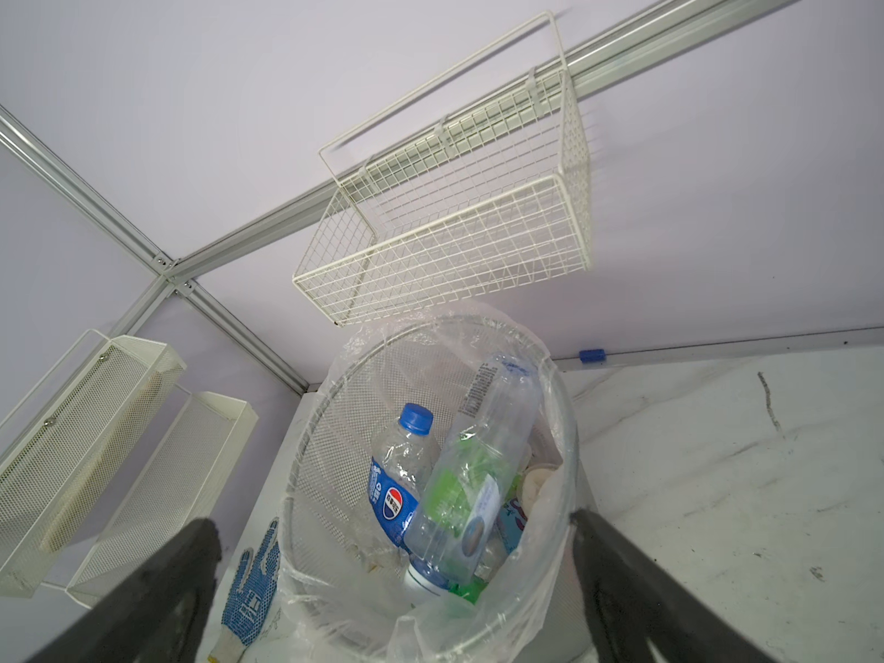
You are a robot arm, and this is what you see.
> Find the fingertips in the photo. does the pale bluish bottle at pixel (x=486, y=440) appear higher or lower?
Higher.
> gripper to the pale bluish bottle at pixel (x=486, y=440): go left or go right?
right
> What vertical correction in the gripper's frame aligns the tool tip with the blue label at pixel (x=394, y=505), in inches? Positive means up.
-8.5
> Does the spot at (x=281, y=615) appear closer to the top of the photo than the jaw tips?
No.
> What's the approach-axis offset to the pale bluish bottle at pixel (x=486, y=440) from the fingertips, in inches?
7.2
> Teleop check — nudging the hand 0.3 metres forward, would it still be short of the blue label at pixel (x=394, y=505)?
No.
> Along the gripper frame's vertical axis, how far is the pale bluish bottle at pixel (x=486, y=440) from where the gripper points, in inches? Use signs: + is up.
-5.7
